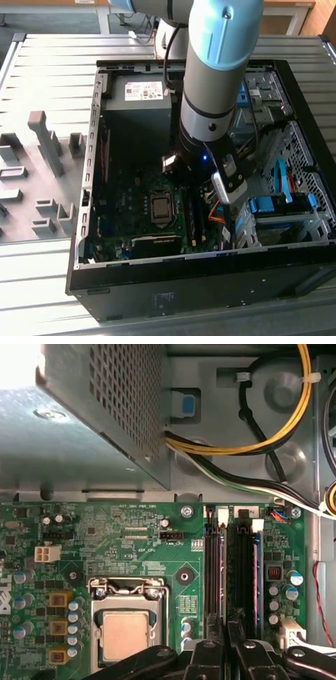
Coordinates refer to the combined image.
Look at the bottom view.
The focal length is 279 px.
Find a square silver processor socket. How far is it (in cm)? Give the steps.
Position in the image: (125, 627)
Edge pixels: (101, 636), (148, 636)
Size in the image = 148 - 101 = 47 px
Real size ≈ 3.0 cm
Distance from the camera = focal length * real size / size in the image = 279 * 3.0 / 47 = 17.8 cm
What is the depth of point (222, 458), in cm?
18.9
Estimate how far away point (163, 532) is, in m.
0.18
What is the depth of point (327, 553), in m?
0.19
